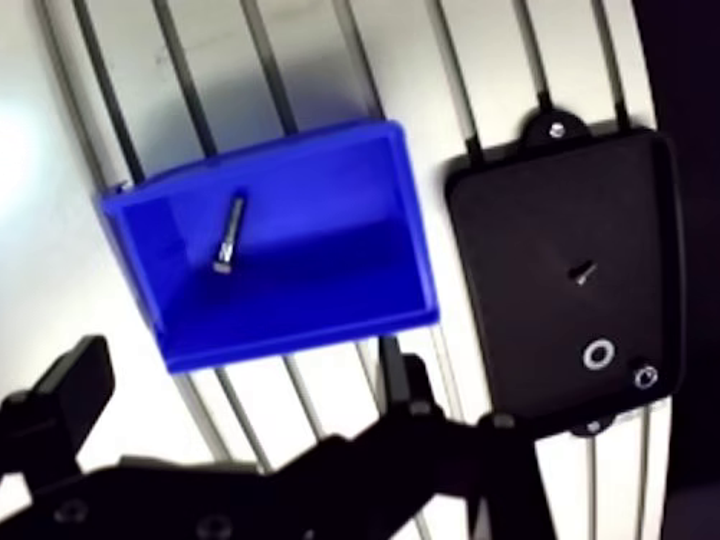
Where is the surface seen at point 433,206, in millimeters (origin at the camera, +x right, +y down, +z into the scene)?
(44, -38, 327)

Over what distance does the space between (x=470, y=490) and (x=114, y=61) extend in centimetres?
30.3

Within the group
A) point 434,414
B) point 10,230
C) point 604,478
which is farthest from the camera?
point 604,478

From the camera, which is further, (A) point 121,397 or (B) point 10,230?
(A) point 121,397

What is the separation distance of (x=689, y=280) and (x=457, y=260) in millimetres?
1392

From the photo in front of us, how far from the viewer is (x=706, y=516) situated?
1040 millimetres

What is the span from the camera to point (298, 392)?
0.38 meters

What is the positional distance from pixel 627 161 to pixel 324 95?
0.19 meters

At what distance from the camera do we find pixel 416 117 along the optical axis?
1.011ft

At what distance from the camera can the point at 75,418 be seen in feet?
0.44

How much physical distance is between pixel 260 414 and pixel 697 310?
1.52m

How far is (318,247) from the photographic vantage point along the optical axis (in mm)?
333

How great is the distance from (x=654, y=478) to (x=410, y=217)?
14.00 inches

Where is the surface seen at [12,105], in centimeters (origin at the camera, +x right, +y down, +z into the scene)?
(-21.9, -10.6, 28.7)

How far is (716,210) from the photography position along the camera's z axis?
4.380ft

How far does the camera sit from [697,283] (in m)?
1.41

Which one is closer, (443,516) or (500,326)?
(500,326)

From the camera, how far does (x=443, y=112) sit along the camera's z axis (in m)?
0.31

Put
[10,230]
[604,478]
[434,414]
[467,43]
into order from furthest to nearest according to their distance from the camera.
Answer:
1. [604,478]
2. [10,230]
3. [467,43]
4. [434,414]

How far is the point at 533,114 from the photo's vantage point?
30.8 centimetres

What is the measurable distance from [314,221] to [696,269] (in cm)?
146.6

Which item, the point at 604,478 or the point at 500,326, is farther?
the point at 604,478

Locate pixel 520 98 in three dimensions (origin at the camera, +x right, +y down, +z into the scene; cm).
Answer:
(9.5, -10.1, 30.4)
